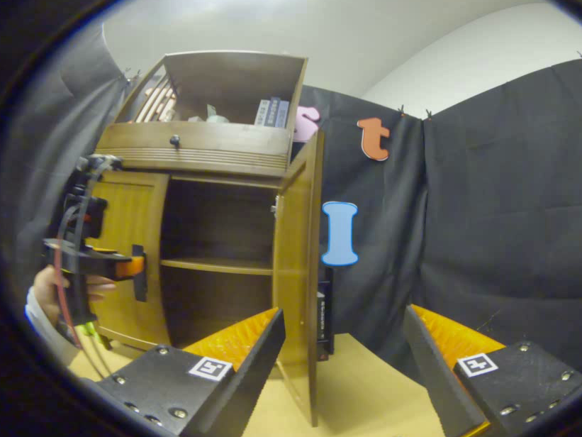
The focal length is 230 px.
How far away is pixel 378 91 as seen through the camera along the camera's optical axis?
1.971m

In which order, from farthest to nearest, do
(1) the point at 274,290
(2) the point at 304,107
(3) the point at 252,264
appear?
(2) the point at 304,107, (3) the point at 252,264, (1) the point at 274,290

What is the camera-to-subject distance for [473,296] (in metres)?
0.620

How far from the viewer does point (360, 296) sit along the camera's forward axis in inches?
34.86

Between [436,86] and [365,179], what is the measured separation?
1101 mm

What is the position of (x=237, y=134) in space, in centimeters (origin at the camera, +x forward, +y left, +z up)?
(50.9, 13.7, 22.6)

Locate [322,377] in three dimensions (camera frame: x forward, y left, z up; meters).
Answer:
(0.490, -0.054, -0.502)

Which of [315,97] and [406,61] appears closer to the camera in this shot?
[315,97]

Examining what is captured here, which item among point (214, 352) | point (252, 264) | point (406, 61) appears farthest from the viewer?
point (406, 61)

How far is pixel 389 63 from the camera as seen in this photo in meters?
1.738

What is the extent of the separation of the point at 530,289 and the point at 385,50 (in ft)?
8.265

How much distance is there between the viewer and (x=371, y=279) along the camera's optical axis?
2.940 ft

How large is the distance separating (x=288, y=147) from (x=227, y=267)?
1.143 ft

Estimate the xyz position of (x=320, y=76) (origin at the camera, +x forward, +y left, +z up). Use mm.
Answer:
(2168, -241, 1866)

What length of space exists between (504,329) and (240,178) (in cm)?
100.7

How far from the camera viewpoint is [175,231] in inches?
29.76

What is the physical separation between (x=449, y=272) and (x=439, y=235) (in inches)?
7.94

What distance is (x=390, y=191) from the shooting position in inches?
39.19

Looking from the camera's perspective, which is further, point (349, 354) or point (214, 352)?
point (349, 354)

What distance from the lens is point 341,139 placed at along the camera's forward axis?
40.06 inches

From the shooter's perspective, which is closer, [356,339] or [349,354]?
[349,354]

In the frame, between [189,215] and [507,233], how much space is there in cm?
116.3

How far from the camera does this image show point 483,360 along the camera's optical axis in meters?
0.051
